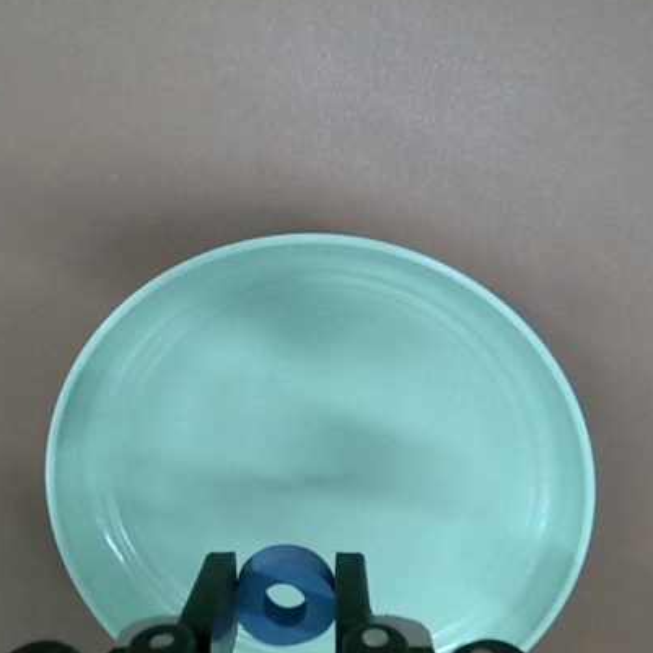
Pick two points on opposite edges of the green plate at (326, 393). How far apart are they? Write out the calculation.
True span ≈ 18.8 cm
Opposite edges: (52, 423), (592, 458)
Span in the image = √((592 − 52)² + (458 − 423)²) = 541 px
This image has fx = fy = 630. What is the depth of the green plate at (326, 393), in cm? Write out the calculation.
Distance from the camera = focal length × true span / span in the image = 630 × 18.8 / 541 = 21.9 cm
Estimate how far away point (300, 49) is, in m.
0.21
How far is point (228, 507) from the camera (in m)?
0.25
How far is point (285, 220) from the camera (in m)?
0.23
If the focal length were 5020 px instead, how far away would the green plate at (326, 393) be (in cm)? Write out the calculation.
Distance from the camera = focal length × true span / span in the image = 5020 × 18.8 / 541 = 174.4 cm
